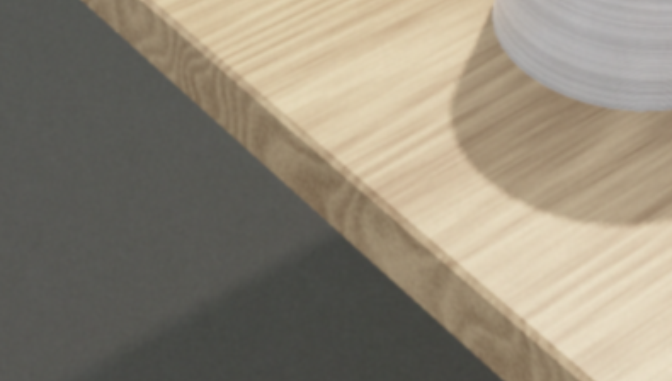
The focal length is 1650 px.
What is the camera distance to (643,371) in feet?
1.528

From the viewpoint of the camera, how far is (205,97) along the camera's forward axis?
575mm

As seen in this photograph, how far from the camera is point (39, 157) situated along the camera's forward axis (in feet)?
5.510

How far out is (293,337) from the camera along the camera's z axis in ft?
4.984
